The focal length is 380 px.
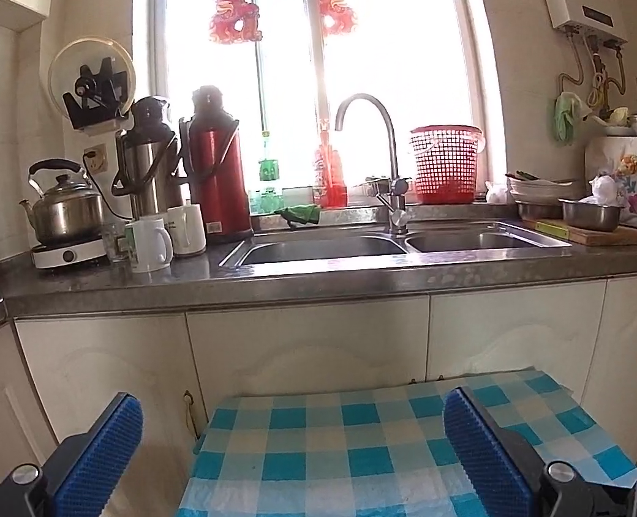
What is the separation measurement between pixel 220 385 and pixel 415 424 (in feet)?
1.10

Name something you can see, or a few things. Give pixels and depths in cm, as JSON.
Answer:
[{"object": "grey counter", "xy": [359, 280], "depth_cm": 55.8}, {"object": "double sink", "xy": [328, 246], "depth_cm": 95.1}]

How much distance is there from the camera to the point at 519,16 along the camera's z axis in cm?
94.3

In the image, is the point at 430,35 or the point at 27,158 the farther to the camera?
the point at 430,35

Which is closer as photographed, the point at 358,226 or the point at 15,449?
the point at 15,449

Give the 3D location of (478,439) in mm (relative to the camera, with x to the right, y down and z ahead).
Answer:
(44, 48, 86)

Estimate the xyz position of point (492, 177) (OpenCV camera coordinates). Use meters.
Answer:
(0.590, -0.280, 1.157)

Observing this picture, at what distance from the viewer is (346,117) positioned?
112.5 cm

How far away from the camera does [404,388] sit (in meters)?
0.60

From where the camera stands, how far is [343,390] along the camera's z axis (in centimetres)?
61.5

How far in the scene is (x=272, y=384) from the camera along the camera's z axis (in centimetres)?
61.3

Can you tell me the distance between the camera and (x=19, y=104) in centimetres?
83.8

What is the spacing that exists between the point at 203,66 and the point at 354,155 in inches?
23.33

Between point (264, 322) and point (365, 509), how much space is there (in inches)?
13.06

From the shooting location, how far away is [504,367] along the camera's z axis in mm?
620

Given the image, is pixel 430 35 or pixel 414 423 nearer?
pixel 414 423

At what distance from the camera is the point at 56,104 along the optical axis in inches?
34.80

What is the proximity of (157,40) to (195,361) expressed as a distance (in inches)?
43.57
